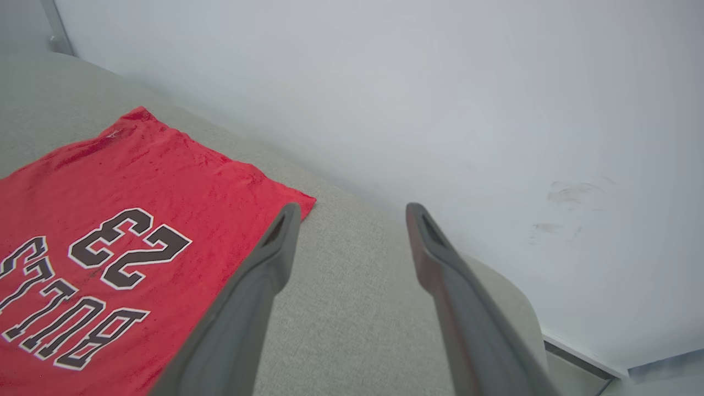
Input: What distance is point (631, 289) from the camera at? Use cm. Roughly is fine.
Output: About 55cm
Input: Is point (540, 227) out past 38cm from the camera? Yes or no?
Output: Yes
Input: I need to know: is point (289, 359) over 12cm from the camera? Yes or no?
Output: Yes
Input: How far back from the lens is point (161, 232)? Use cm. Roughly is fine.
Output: About 31cm
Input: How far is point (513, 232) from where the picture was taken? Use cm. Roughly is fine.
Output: About 58cm
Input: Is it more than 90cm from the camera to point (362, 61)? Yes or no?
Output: No
